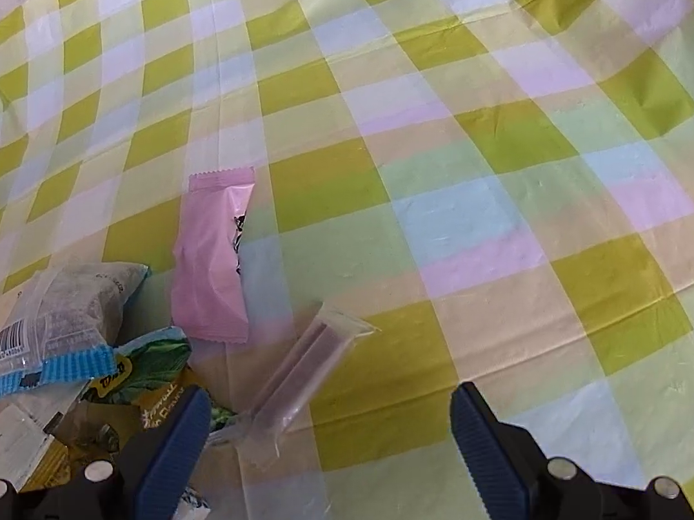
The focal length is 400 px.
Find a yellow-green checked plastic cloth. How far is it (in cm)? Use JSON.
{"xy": [527, 156], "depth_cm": 18.6}
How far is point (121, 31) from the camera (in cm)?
33.9
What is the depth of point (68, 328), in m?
0.12
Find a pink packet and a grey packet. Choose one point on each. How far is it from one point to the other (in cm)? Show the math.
Pink packet: at (214, 259), depth ≈ 16.4 cm
Grey packet: at (69, 317), depth ≈ 12.7 cm
Offset across the image ≈ 5.5 cm
Depth offset = 16.4 - 12.7 = 3.7 cm
Distance = √(offset across the image² + depth offset²) = √(5.5² + 3.7²) = 6.6 cm
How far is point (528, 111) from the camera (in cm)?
20.2
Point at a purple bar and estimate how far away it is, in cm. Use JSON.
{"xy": [298, 375], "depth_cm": 14.5}
